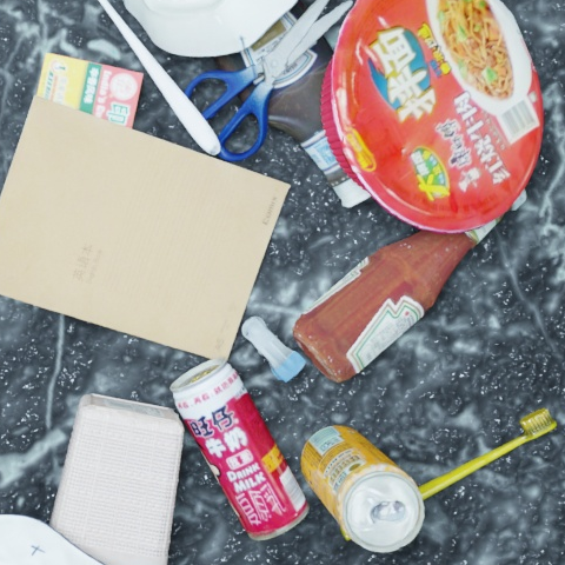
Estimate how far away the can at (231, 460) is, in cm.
82.6
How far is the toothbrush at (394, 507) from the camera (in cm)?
85.2
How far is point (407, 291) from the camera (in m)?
0.80
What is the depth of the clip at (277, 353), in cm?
84.5
